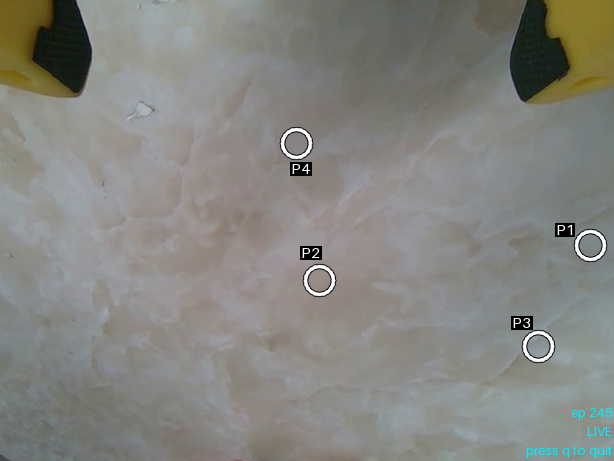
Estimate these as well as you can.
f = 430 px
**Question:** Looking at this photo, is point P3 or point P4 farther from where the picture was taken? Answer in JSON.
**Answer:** {"value": "point P3"}

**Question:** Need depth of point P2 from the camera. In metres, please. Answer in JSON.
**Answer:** {"value_m": 0.230}

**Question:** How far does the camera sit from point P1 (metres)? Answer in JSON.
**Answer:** {"value_m": 0.189}

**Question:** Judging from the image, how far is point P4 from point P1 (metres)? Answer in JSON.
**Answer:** {"value_m": 0.139}

